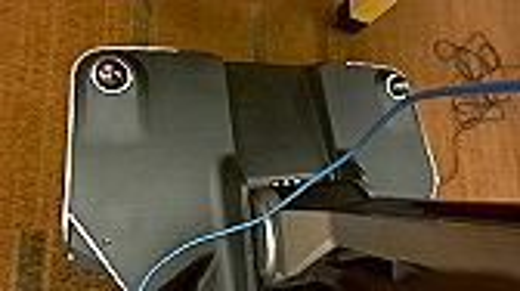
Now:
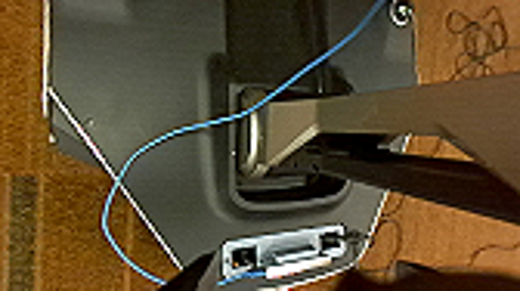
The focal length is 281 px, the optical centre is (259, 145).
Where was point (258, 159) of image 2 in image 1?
[276, 267]
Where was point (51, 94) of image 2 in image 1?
[71, 220]
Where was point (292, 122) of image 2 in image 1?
[308, 230]
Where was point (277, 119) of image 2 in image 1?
[292, 225]
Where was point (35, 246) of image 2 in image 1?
out of view
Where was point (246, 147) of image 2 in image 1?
[262, 251]
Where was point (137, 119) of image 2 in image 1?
[153, 231]
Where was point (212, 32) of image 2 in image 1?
[220, 136]
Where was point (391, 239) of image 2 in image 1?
out of view
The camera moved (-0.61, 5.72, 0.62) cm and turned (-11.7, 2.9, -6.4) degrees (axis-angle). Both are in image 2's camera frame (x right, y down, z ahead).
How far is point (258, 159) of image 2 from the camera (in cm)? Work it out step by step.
In image 1: (276, 267)
Lens distortion: small
With the camera's turn undone = (276, 267) rotated by (11.7, -2.9, 6.4) degrees = (251, 204)
Disparity in y = 204 - 159 = 45 px
Pixels from centre = 204 - 145 = 59 px
Depth = (focal length · move down - pixels from centre · move ahead) / disparity = (281 · 5.72 - 59 · 0.62) / 45 = (1607.32 - 36.58) / 45 = 1570.74 / 45 = 34.9 cm
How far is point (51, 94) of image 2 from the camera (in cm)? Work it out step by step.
In image 1: (71, 220)
Lens distortion: small
With the camera's turn undone = (71, 220) rotated by (11.7, -2.9, 6.4) degrees = (51, 140)
Disparity in y = 140 - 94 = 46 px
Pixels from centre = 140 - 145 = -5 px
Depth = (focal length · move down - pixels from centre · move ahead) / disparity = (281 · 5.72 - (-5) · 0.62) / 46 = (1607.32 - (-3.1)) / 46 = 1610.42 / 46 = 35.0 cm
